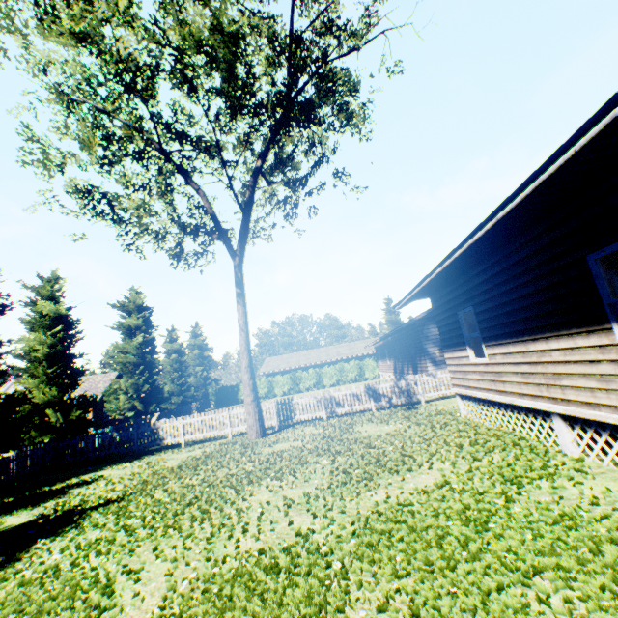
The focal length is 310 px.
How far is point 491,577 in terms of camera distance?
3.32 m

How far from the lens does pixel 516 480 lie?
5301 millimetres

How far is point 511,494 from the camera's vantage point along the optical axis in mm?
4906

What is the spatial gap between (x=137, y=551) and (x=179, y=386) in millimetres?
33246

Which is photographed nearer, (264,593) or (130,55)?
(264,593)

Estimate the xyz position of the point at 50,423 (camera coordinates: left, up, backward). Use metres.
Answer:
(15.62, -6.92, -18.69)

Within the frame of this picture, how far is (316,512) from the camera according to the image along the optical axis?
5633mm

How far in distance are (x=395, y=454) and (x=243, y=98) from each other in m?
15.9

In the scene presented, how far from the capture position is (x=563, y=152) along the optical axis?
343 centimetres

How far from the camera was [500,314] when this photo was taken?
7414 millimetres

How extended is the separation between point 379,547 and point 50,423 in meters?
22.4

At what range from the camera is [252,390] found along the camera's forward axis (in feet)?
46.9

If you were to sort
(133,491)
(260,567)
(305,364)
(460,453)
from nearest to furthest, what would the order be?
(260,567) < (460,453) < (133,491) < (305,364)

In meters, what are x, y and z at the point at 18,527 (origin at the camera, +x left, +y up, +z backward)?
(7.20, -5.42, -7.66)

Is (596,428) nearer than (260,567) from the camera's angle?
No

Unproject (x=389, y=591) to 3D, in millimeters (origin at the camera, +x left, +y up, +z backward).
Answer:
(-880, -3081, -3371)

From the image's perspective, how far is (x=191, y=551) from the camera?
5.05 meters

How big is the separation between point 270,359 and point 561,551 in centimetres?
4661

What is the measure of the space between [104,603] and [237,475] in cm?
469

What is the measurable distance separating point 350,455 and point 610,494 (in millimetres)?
5582

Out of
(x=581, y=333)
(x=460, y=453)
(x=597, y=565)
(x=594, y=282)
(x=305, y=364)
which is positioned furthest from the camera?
(x=305, y=364)

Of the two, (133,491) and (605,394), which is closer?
(605,394)

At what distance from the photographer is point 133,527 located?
636cm
